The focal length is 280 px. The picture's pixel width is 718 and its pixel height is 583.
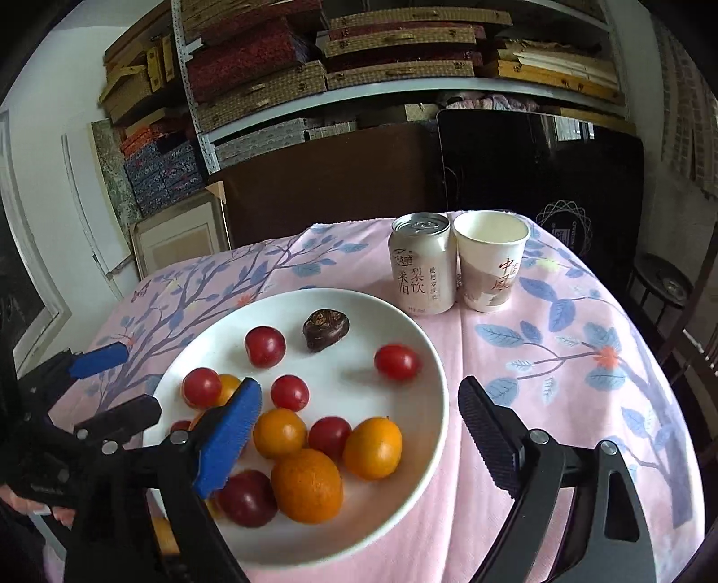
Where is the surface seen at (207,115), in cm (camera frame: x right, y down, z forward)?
(-61.2, -76.2, 78.1)

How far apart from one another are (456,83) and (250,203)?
3.029ft

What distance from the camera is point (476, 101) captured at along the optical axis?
75.5cm

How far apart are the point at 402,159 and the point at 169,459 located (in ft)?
3.295

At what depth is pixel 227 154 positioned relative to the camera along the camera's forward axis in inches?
36.83

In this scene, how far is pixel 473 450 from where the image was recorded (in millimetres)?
158

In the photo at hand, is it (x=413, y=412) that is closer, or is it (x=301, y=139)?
(x=413, y=412)

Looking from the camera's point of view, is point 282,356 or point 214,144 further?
point 214,144

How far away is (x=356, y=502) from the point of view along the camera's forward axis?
0.461ft

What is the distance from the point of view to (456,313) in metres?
0.265

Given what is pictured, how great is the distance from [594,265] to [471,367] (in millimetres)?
1133

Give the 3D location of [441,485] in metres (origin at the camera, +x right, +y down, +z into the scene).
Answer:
(0.051, 0.114, 0.145)

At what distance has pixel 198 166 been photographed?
0.986 meters

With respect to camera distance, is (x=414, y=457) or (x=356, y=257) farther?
(x=356, y=257)

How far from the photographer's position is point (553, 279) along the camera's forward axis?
10.11 inches

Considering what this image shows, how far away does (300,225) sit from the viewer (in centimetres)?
103.9

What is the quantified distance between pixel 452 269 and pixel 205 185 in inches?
49.47

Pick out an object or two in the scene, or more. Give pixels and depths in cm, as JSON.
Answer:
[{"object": "can", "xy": [421, 265], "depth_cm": 23.4}, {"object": "small red fruit", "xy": [397, 362], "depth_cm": 19.5}]
